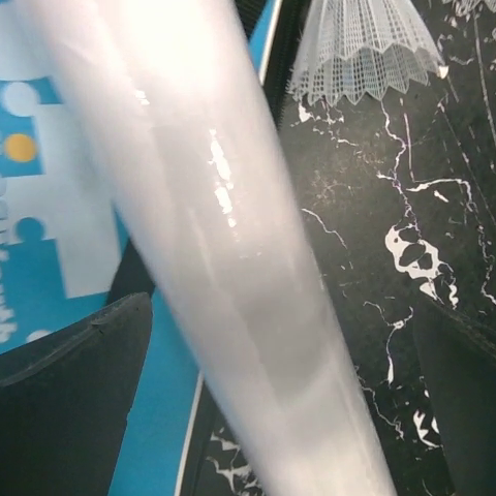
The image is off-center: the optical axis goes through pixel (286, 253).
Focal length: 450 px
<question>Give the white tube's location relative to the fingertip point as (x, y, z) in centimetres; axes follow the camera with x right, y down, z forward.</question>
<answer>(-3.7, -6.9, -1.5)</answer>
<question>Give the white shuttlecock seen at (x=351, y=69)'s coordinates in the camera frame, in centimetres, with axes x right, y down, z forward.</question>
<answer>(3.1, -8.8, 21.5)</answer>
